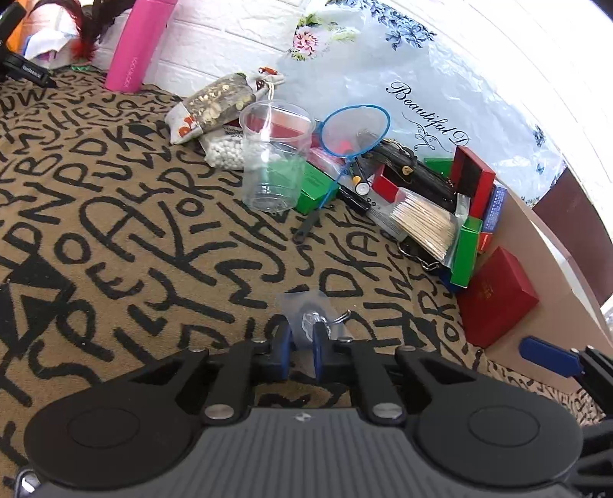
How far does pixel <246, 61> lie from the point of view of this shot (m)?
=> Pixel <246, 61> sits about 0.335 m away.
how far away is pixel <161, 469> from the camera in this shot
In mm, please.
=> 37 mm or so.
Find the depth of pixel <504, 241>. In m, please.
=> Close to 0.275 m.
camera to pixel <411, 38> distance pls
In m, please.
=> I'd estimate 0.265 m.
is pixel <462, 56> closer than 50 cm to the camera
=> Yes
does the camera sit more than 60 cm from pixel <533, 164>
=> No
